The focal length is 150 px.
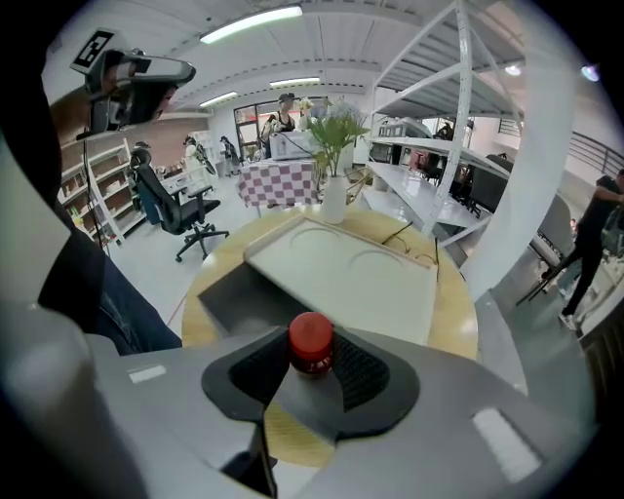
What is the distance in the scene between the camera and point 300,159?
1.241 meters

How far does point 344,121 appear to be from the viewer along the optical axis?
252 millimetres

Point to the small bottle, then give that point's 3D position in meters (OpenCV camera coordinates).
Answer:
[309,343], at (-0.001, 0.059, 0.088)

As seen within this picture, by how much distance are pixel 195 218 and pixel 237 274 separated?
4.708ft

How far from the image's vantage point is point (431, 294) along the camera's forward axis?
0.144 meters

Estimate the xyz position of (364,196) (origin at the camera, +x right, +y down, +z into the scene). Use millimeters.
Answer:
(886, -963, 2303)

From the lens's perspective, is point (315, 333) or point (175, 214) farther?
point (175, 214)

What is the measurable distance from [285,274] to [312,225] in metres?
0.115

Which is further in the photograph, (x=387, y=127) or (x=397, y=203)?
(x=397, y=203)

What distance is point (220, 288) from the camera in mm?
179

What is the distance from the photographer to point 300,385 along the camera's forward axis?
0.126 metres

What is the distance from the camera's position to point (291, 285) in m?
0.173

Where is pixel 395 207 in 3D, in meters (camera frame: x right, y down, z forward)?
(1.208, -0.671, 1.901)

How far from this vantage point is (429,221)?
0.694 meters

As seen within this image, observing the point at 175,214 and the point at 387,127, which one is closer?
the point at 175,214

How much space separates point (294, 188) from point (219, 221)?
1465mm

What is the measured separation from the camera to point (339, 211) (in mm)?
376

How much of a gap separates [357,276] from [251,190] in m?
1.354
